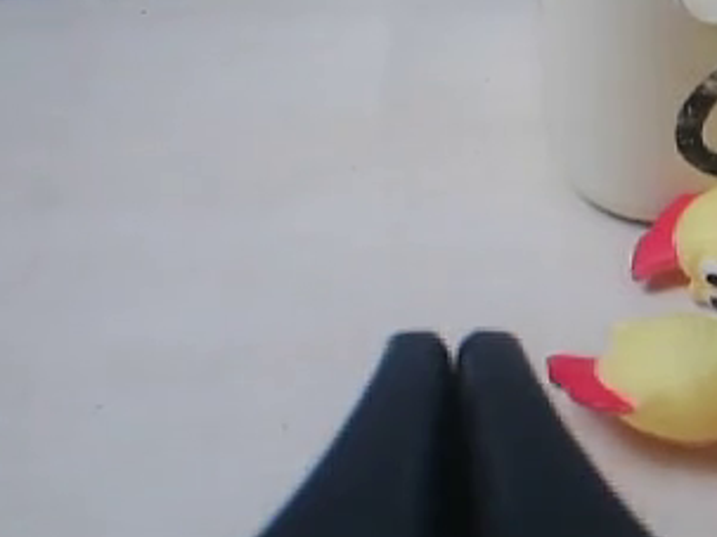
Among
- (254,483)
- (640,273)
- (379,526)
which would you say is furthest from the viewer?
(640,273)

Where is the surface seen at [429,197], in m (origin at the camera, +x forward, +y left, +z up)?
(0.482, -0.029, 0.029)

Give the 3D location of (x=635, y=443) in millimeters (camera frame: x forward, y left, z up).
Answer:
(365, -85, -53)

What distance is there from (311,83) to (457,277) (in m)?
0.176

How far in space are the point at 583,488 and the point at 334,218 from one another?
39.4 cm

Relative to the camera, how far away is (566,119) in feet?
1.427

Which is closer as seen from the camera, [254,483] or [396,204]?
[254,483]

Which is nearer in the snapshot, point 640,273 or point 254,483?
point 254,483

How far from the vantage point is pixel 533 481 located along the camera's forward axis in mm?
89

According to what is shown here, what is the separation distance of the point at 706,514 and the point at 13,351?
245 millimetres

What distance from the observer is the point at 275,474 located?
37.4 cm

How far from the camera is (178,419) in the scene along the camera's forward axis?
0.398 meters

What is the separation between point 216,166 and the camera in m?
0.521

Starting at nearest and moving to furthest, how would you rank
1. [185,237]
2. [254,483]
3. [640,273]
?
[254,483] → [640,273] → [185,237]

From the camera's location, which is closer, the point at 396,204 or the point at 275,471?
the point at 275,471

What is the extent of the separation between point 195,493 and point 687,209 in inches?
7.60

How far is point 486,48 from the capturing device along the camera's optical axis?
0.584m

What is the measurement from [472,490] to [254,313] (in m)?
0.348

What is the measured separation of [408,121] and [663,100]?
15.2cm

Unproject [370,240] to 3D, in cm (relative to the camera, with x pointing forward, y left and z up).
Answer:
(46.5, -0.5, 1.1)

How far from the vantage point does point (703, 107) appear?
1.341 feet

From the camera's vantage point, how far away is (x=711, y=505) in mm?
344

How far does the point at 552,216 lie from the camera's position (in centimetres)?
46.2
